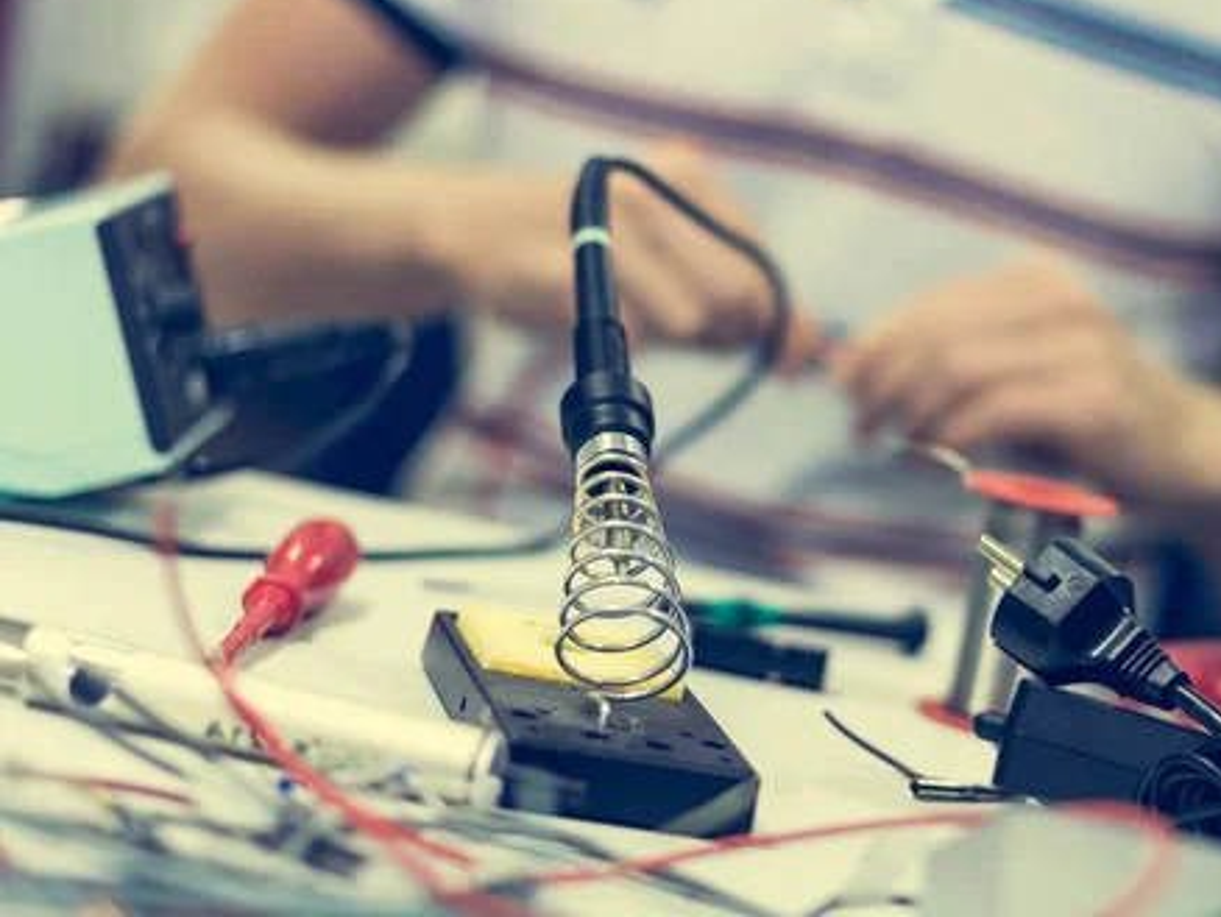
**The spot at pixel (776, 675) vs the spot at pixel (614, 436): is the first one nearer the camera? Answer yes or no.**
No.

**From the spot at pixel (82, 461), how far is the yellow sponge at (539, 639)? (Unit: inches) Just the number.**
9.2

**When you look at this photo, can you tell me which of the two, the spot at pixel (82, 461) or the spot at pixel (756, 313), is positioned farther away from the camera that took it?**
spot at pixel (756, 313)

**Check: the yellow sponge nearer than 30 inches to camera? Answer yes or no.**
No.

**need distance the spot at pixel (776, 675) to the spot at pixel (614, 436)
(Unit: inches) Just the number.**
7.8

